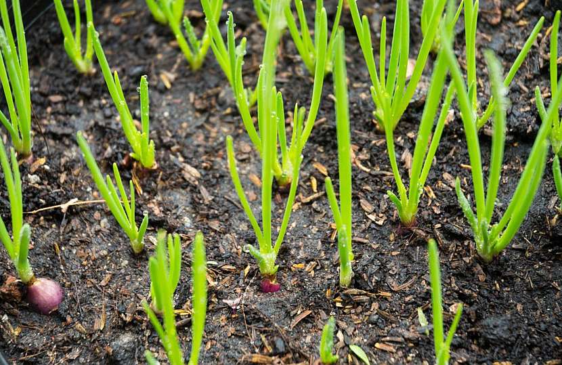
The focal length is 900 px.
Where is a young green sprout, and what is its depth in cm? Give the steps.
Position in the image: (343, 166)
Endpoints: (341, 28), (343, 286)
Span in pixels = sqrt((343 - 341)**2 + (286 - 28)**2) = 258 px
Actual span ~ 13.9 cm
Depth = focal length * actual span / span in pixels = 900 * 13.9 / 258 = 48.5 cm
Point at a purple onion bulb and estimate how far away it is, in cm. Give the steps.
Position in the image: (44, 295)
Endpoints: (31, 284), (57, 307)
Span in pixels = sqrt((57 - 31)**2 + (307 - 284)**2) = 35 px
Actual span ~ 2.1 cm
Depth = focal length * actual span / span in pixels = 900 * 2.1 / 35 = 54.0 cm
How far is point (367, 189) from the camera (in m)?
0.609
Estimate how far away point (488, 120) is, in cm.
62.9
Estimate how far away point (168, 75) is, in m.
0.711
